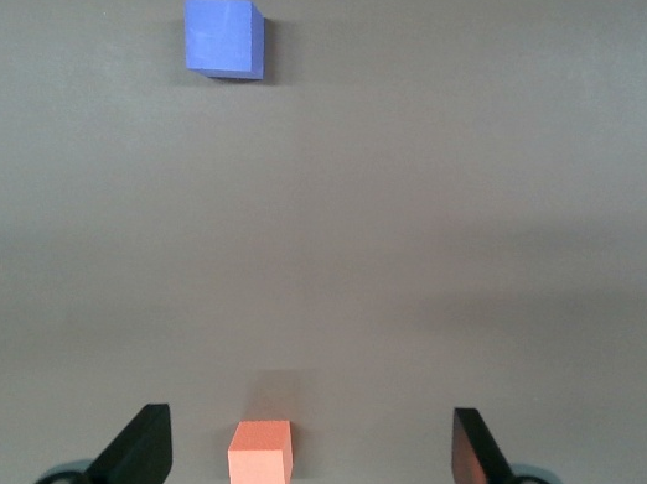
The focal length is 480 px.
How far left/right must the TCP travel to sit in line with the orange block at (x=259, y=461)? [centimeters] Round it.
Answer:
It's 8 centimeters left.
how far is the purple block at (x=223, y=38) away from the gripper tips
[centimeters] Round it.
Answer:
That's about 37 centimeters.
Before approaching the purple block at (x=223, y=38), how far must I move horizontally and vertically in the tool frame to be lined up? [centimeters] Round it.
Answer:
Go 10 centimeters left and 21 centimeters up.
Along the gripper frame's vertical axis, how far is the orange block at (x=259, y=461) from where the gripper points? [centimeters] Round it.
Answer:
Move the gripper 22 centimeters down.
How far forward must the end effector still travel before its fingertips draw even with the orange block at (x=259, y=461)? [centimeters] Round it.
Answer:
33 centimeters more.
